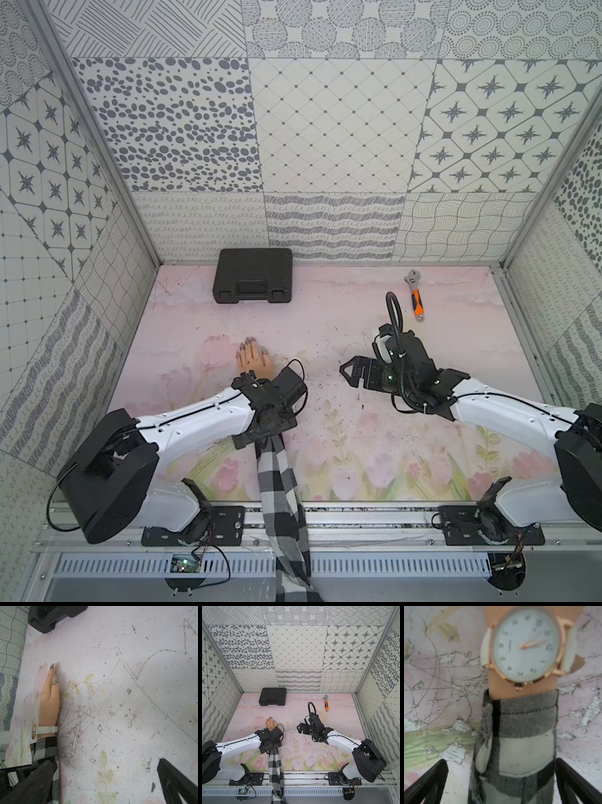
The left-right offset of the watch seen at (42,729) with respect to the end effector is fifteen centimetres left.
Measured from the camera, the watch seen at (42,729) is twenty-seven centimetres away.
